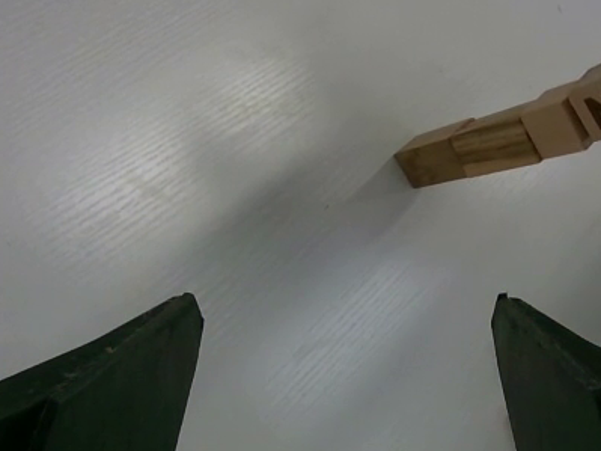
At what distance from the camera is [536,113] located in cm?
30.3

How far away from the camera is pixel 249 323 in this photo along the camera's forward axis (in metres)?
0.359

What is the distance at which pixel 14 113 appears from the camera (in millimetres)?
314

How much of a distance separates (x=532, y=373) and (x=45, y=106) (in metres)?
0.289

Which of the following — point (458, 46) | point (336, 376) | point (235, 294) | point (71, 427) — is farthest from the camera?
point (458, 46)

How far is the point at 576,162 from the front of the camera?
20.07 inches

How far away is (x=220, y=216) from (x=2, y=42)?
0.140 metres

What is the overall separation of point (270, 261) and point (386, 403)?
0.128 m

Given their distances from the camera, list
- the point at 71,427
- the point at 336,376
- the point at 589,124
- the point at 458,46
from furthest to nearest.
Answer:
the point at 458,46 > the point at 336,376 > the point at 589,124 > the point at 71,427

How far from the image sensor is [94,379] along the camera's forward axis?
97mm

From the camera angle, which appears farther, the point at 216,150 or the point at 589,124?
the point at 216,150

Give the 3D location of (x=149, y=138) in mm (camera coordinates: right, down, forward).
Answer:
(-83, -49, 343)

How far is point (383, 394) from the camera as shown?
396 mm

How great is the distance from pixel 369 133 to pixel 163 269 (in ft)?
0.551

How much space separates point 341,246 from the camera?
0.392 m

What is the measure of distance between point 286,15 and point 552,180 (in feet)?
0.876

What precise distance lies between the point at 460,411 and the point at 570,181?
22.9 centimetres

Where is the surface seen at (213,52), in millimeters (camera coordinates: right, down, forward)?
(-51, -104, 364)

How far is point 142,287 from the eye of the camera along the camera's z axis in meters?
0.333

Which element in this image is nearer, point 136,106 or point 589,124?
point 589,124

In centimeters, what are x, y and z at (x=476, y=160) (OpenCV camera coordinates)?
(11.0, -4.0, 35.8)

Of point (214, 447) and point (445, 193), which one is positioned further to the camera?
point (445, 193)

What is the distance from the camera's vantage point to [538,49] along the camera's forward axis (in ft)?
1.641
